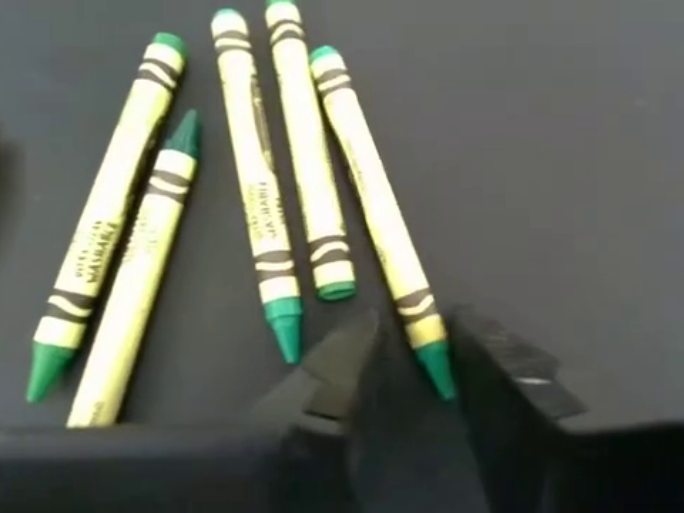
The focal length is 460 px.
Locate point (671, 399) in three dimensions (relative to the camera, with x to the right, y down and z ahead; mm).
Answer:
(75, 33, 100)

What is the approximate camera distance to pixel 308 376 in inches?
2.88

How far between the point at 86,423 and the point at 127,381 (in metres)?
0.011

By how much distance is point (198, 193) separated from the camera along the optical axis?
11.3 centimetres

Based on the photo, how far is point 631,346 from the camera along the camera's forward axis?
0.338 ft

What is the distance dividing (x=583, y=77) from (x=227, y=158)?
0.095 metres

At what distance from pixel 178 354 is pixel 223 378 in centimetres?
1.1

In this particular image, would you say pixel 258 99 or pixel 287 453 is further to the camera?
pixel 258 99

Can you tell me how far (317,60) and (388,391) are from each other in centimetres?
8.1

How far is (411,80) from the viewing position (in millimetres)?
119

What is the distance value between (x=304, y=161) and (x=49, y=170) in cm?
6.2

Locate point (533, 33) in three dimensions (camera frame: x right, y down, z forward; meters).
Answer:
(0.052, -0.060, 0.121)

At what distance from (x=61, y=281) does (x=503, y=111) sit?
0.111 metres

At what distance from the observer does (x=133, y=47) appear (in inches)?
4.79

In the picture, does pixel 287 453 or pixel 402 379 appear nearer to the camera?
pixel 287 453

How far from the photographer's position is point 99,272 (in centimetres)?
10.4

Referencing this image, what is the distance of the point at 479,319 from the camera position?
9.4 centimetres

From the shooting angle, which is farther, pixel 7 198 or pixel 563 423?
pixel 7 198

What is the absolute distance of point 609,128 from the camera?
0.377 feet

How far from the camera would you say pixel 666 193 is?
11.1 cm

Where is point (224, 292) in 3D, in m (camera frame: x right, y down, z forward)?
(-0.027, 0.008, 0.107)
